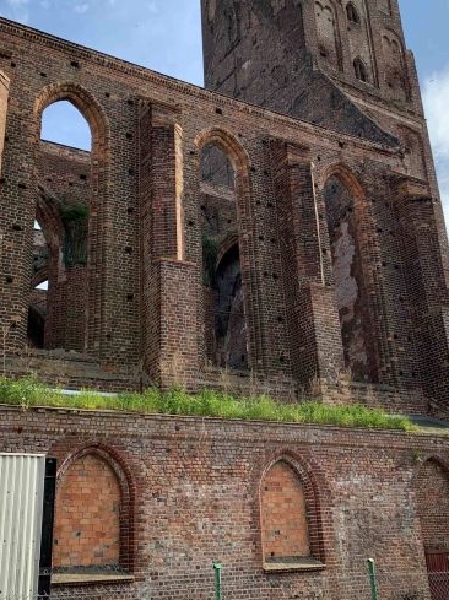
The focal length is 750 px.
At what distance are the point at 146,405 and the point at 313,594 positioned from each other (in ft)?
13.5

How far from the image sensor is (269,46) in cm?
2676

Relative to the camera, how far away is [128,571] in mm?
11259

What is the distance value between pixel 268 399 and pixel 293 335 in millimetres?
2414

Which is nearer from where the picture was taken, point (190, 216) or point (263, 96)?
point (190, 216)

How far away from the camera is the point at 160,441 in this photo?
12.1 meters

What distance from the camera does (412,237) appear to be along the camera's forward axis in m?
19.2

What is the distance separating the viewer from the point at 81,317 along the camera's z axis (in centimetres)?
1851

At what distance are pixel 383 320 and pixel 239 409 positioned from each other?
6.41 metres

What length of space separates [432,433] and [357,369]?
11.7 ft

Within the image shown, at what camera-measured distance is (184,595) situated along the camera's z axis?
37.7 ft

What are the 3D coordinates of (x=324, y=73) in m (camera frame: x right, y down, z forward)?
(3.30, -7.49, 24.20)

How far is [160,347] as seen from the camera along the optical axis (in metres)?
13.7

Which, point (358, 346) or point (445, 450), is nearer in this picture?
point (445, 450)

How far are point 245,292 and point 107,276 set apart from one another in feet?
11.2

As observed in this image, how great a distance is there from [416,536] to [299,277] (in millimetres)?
5718

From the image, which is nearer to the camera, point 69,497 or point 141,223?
point 69,497

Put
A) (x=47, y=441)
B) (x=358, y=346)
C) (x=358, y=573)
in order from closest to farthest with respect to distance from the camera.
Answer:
(x=47, y=441) → (x=358, y=573) → (x=358, y=346)

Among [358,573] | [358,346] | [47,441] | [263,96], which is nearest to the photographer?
[47,441]

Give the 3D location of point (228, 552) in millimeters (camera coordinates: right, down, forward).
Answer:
(78, 3898, 12060)

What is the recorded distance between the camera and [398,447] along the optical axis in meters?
14.6

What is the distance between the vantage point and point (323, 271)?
16956 millimetres

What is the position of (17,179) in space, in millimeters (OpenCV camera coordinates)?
(-3904, -2283, 14262)
